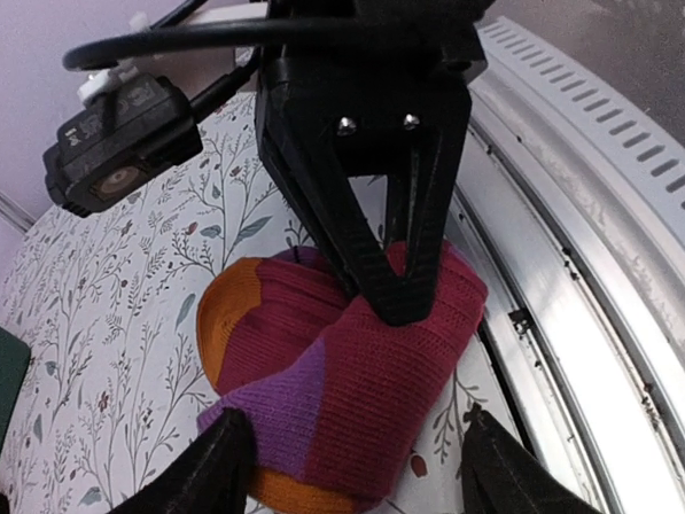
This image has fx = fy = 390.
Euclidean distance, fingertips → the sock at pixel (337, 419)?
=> 0.6 cm.
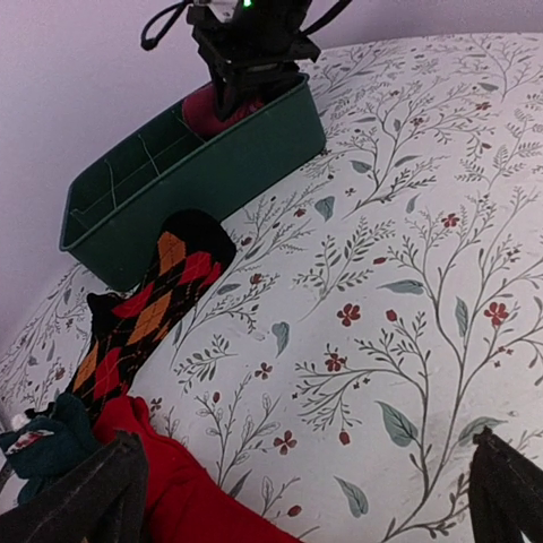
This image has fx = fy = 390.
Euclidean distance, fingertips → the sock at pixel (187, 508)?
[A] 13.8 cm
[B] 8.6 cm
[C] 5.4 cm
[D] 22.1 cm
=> A
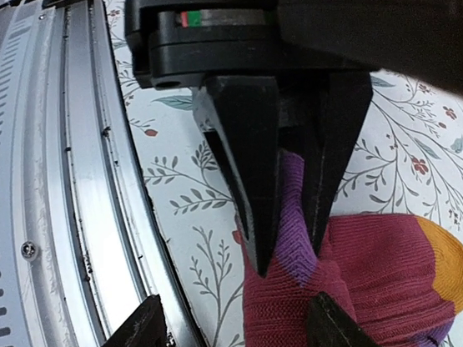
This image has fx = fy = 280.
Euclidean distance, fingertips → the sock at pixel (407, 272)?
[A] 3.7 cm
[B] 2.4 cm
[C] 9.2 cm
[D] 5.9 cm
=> C
